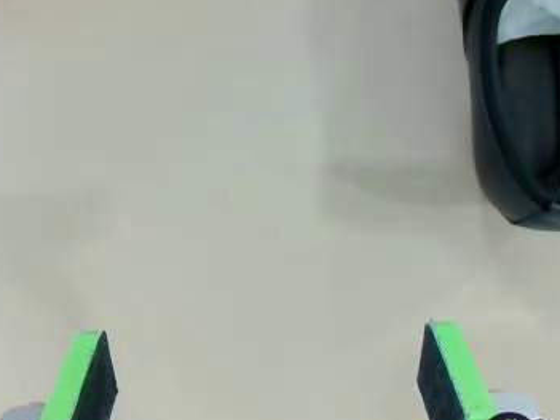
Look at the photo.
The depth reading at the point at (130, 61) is 33.7 centimetres.
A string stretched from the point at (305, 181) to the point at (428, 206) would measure 7.3 centimetres.
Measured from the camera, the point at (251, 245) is 35.3 centimetres away.
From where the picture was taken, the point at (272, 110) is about 33.0 centimetres away.
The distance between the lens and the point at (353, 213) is 33.7 centimetres.
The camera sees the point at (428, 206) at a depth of 32.9 centimetres.
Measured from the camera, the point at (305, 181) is 33.7 centimetres away.
